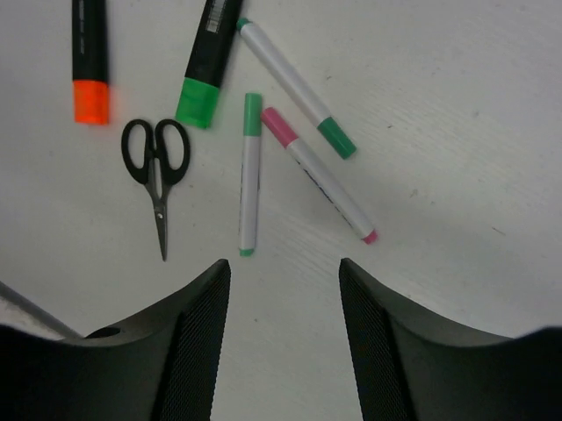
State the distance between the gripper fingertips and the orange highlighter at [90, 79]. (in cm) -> roughly 22.3 cm
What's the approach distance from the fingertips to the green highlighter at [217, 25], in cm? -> roughly 16.9 cm
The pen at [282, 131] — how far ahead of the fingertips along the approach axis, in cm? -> roughly 12.2 cm
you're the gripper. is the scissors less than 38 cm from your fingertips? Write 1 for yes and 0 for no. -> 1
